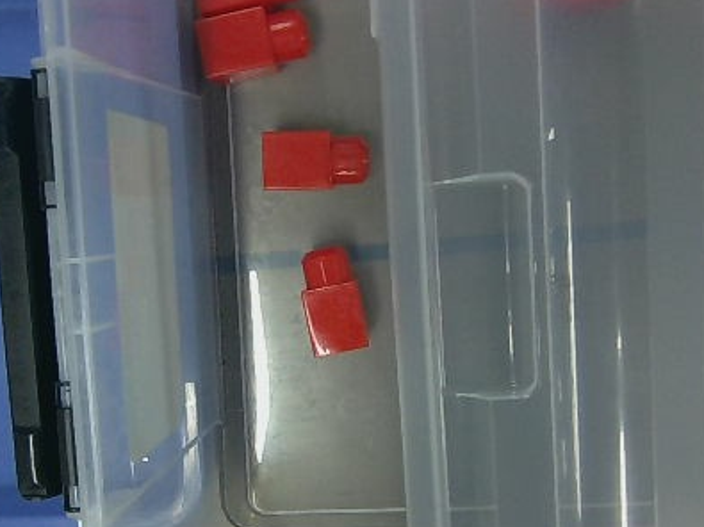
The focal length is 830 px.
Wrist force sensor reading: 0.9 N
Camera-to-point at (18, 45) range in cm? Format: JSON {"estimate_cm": 47}
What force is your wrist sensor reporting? My wrist sensor is reporting 0.9 N.
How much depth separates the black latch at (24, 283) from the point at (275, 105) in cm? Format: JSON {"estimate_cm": 14}
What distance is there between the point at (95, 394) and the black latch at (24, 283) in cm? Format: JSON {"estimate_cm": 6}
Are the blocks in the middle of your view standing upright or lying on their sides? Lying on their sides
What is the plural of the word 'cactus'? The plural of 'cactus' is 'cacti', though 'cactuses' is also accepted.
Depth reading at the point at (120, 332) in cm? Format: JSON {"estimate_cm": 34}
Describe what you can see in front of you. I see several plastic blocks, each with a narrower peg at one end, spread out in a see-through plastic container. A long dark piece runs along the left edge, with a blue surface behind it, and clear plastic panels with shiny reflections cover much of the view.
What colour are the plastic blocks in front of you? Red
